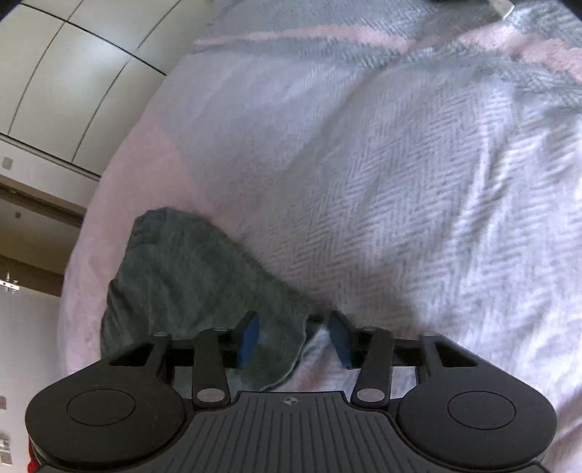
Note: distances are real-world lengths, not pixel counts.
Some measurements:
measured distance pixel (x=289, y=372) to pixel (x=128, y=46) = 193.2 cm
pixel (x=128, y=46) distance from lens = 109.7 cm
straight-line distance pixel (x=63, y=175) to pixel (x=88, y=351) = 160.4 cm
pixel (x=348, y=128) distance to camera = 17.5 cm
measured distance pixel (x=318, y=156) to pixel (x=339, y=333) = 13.4 cm
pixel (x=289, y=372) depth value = 13.8 cm
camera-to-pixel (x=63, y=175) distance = 136.5 cm
